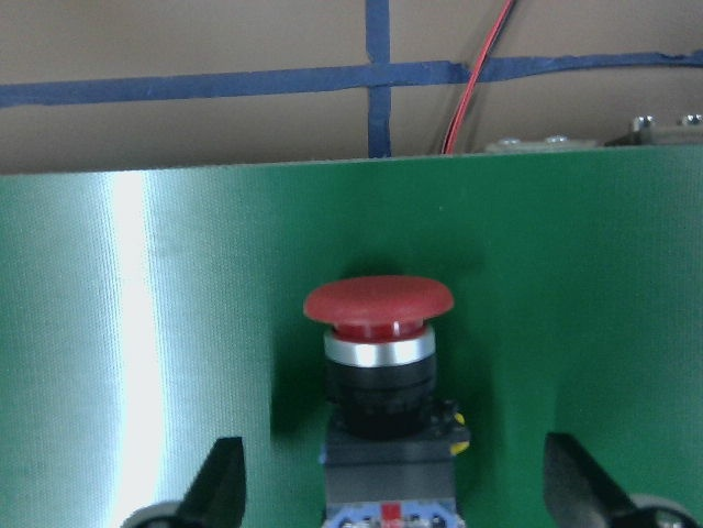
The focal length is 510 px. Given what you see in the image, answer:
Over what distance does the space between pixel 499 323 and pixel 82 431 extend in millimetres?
136

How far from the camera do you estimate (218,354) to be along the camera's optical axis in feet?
0.524

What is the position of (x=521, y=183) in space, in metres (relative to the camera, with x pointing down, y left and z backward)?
(-0.024, -0.049, -0.150)

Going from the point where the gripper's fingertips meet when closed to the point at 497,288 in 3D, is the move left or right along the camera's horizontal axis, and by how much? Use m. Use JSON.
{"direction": "right", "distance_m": 0.031}

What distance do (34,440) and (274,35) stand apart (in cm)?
18.1

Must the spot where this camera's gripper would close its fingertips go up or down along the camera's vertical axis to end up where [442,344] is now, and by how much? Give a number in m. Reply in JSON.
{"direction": "up", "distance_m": 0.033}

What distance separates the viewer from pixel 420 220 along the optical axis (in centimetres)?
15.3

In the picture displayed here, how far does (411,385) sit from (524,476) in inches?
2.14

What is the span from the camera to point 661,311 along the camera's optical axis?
15.3 cm

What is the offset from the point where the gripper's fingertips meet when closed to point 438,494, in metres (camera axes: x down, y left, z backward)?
(0.002, -0.010, 0.027)

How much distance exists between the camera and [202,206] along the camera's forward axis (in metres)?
0.156

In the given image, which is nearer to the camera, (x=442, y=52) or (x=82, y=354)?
(x=82, y=354)

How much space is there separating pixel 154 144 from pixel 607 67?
0.200 meters

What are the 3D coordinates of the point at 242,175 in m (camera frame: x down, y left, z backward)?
(-0.027, 0.034, -0.155)

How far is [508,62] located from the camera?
0.717ft

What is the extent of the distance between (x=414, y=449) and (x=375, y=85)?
6.06 inches

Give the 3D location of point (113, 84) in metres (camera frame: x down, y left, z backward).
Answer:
(-0.080, 0.107, -0.227)

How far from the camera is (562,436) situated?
0.463 ft

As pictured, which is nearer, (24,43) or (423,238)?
(423,238)

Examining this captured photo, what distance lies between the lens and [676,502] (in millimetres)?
154

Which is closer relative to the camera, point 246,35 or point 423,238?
point 423,238

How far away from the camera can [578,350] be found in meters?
0.154

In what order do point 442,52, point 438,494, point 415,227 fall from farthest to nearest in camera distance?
point 442,52 → point 415,227 → point 438,494

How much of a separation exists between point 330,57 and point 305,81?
15 millimetres

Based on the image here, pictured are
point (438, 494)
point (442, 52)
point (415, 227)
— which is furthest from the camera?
point (442, 52)

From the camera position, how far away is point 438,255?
0.505 ft

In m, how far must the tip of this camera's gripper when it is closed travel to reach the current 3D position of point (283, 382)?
0.039
